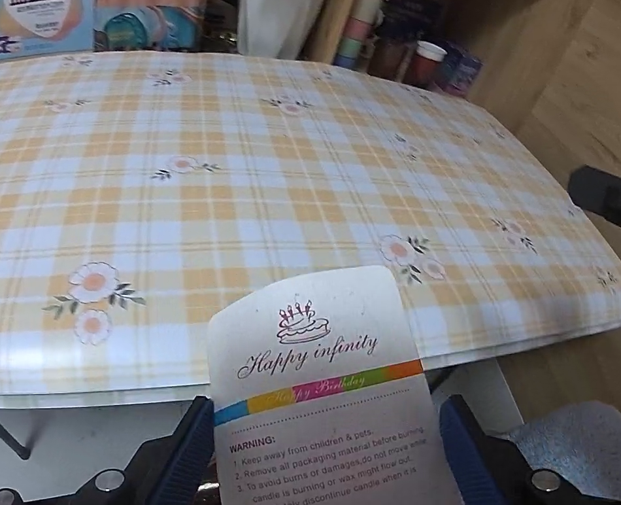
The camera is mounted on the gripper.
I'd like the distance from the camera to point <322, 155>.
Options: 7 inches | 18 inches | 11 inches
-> 18 inches
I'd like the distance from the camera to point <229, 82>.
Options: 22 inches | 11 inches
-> 22 inches
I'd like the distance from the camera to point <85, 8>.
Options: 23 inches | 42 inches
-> 23 inches
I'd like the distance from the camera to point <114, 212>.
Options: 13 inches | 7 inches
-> 13 inches
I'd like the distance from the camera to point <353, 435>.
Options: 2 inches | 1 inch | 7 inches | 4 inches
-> 4 inches
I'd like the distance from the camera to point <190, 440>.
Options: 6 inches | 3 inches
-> 3 inches
